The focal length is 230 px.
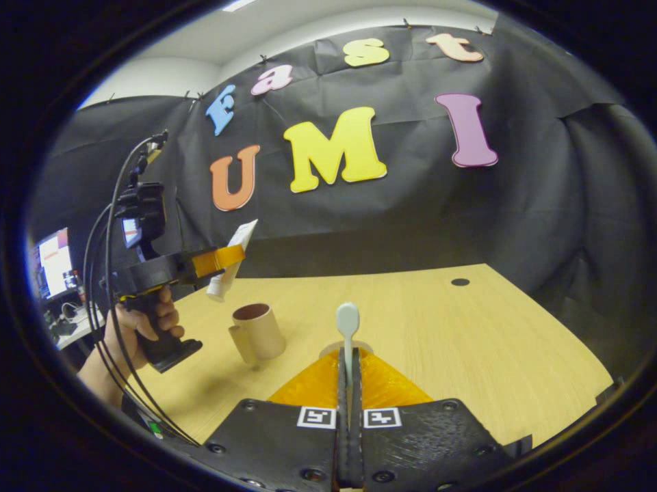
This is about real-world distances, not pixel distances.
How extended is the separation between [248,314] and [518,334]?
47.4cm

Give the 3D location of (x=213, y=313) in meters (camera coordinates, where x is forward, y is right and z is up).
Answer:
(0.560, -0.347, -0.222)

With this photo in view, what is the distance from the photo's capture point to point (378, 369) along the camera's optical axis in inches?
4.24

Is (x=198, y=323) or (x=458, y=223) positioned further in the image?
(x=458, y=223)

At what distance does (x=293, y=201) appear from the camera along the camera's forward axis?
77.4cm

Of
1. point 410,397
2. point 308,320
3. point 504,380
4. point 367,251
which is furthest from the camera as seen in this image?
point 367,251

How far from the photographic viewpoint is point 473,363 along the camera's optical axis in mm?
216

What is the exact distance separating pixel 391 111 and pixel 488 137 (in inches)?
13.27

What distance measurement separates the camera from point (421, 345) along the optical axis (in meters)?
0.300

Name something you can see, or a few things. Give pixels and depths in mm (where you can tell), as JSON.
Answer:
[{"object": "white toothbrush", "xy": [346, 318], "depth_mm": 132}, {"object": "tan cup", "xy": [259, 332], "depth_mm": 313}, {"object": "lit monitor", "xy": [53, 263]}, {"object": "wooden table", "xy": [461, 342], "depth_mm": 274}, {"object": "round brown coaster", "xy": [327, 350]}, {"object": "toothpaste tube", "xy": [245, 236]}]

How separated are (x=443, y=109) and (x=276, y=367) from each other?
34.39 inches

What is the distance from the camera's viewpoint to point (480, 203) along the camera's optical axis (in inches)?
21.01

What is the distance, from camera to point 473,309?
1.170 ft

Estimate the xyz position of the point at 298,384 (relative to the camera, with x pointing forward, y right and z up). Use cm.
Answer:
(9.4, -1.8, -8.2)

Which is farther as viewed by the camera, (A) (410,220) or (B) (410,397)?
(A) (410,220)

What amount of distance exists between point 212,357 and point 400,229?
634 millimetres

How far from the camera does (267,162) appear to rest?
0.812 metres

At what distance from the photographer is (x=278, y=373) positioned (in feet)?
0.942
